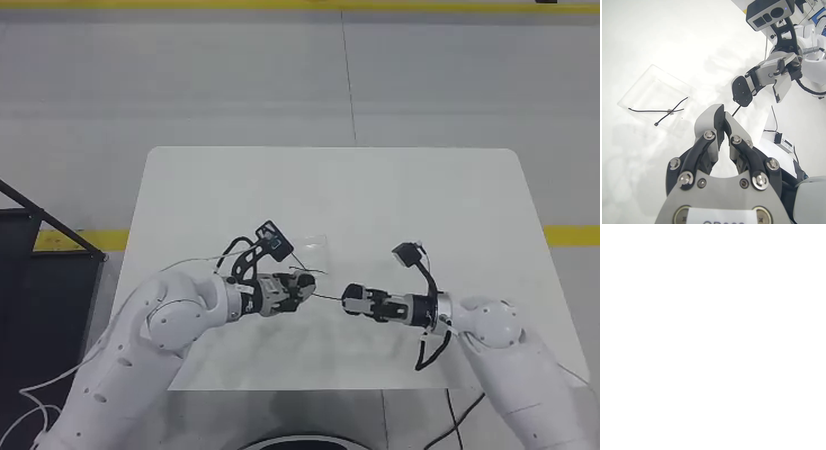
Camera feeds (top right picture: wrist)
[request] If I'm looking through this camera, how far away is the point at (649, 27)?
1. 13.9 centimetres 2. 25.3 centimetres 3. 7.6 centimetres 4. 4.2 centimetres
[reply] 2.
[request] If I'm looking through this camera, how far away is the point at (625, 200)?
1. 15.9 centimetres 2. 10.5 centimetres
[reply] 1.
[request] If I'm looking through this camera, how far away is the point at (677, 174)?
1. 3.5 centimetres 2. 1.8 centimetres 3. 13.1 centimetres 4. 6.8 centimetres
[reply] 4.
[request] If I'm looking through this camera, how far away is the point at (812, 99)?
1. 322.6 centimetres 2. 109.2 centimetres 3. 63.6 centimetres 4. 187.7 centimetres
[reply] 4.
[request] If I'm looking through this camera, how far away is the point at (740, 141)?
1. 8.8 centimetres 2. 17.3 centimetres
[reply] 1.
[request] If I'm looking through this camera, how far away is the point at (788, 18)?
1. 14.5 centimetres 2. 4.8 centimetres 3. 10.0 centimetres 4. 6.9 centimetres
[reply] 1.
